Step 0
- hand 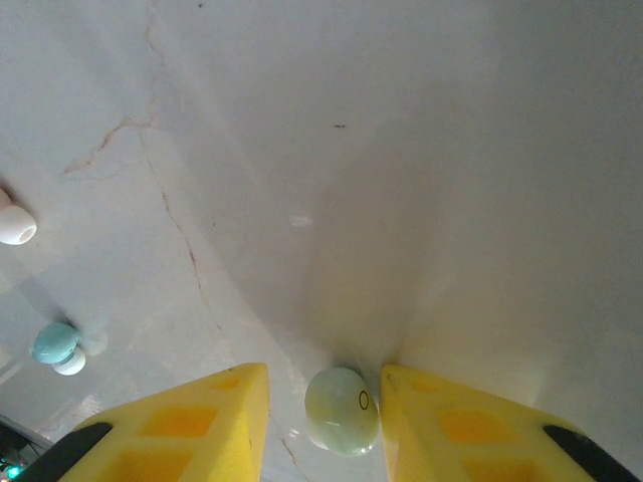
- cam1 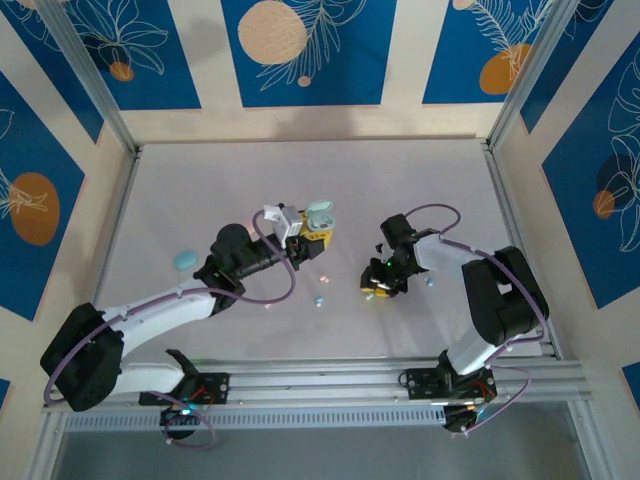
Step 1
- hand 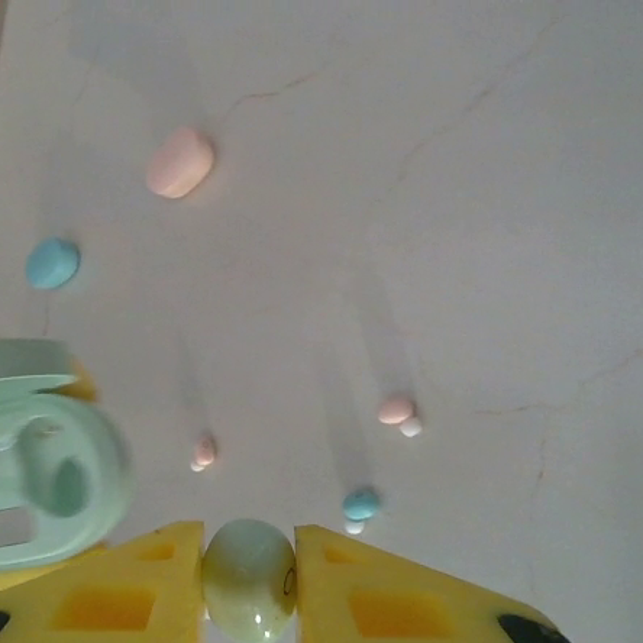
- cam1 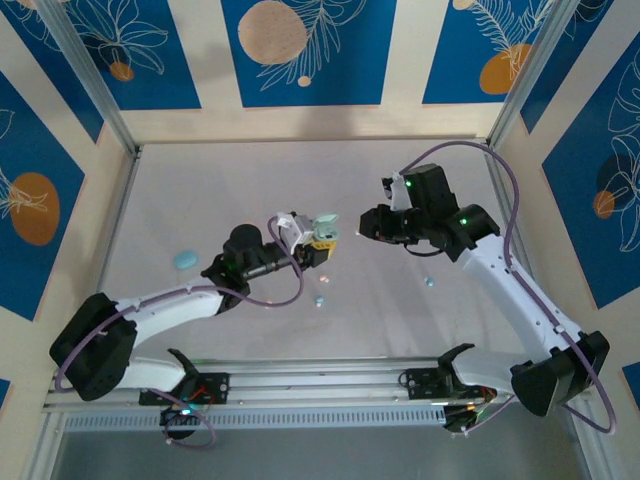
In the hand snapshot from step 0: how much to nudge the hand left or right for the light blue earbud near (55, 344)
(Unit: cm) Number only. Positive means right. -10.5
